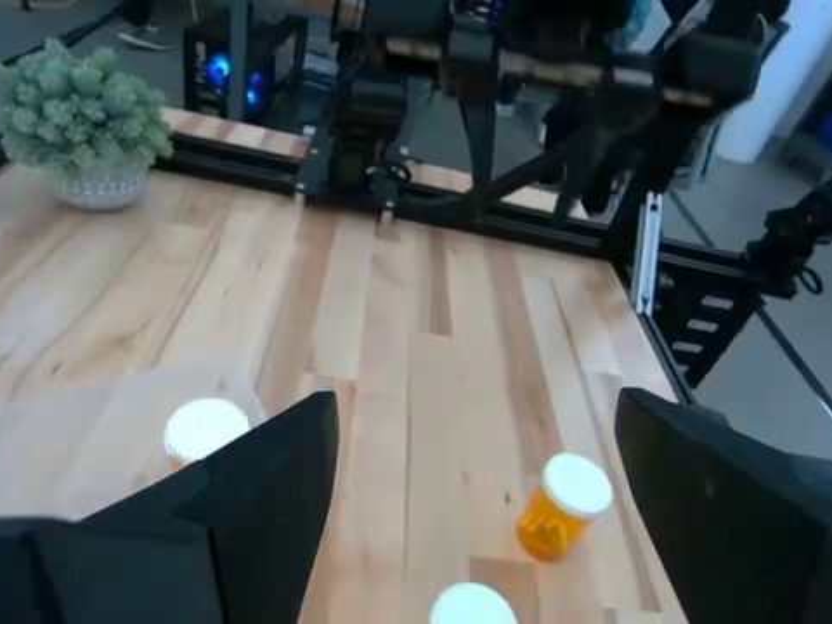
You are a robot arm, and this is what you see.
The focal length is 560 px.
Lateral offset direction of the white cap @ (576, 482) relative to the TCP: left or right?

Right!

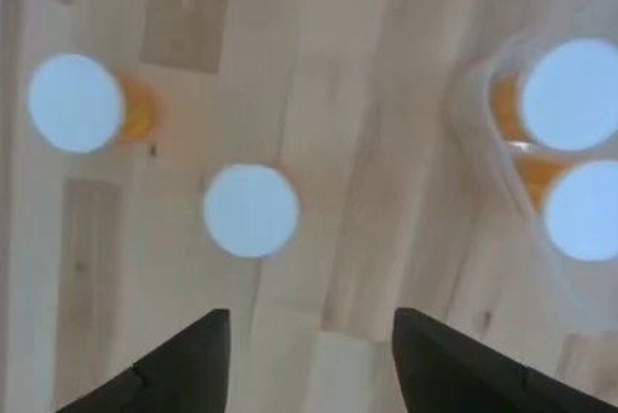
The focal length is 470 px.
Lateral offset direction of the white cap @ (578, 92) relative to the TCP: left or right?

Right!

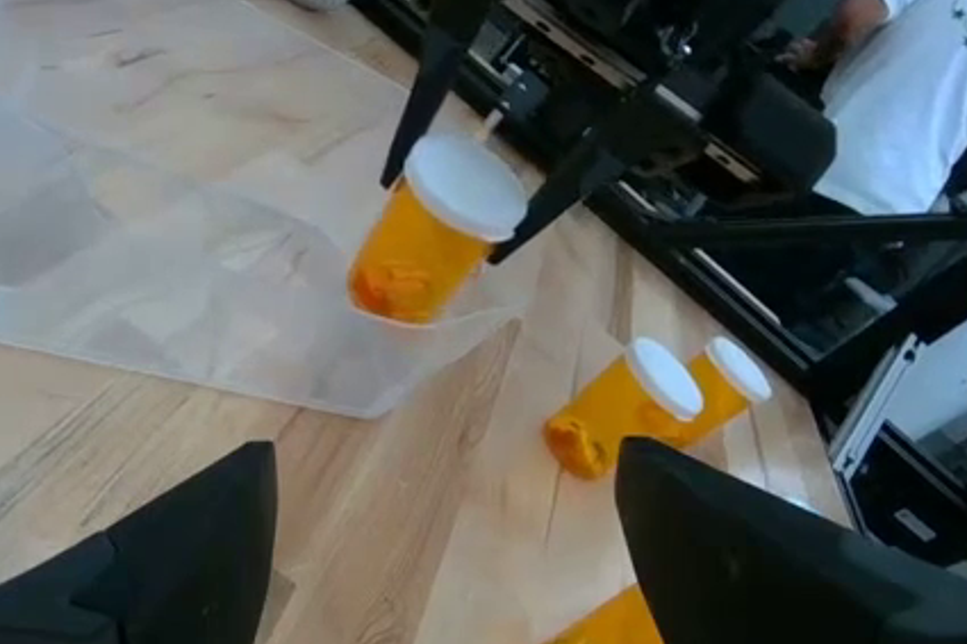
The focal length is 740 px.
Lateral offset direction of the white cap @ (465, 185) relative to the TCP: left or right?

Right!

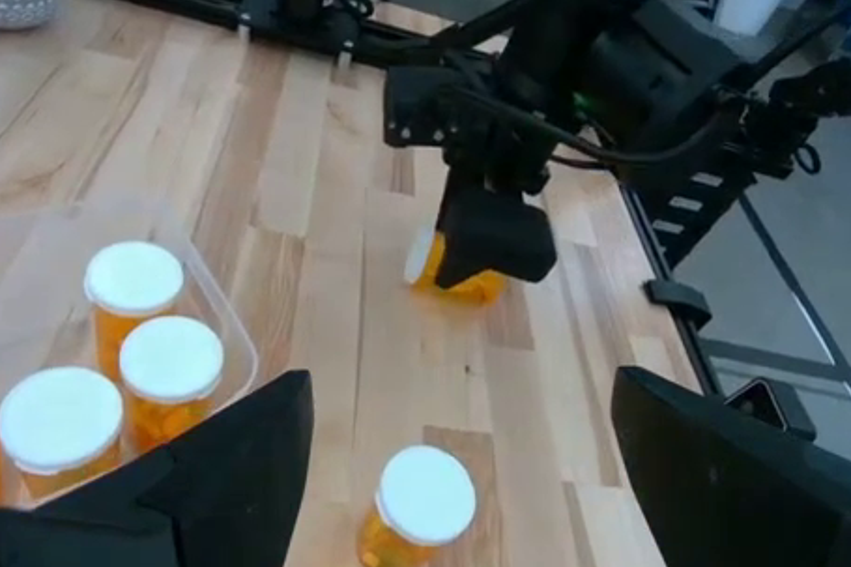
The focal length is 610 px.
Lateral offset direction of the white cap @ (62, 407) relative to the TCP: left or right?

Left!

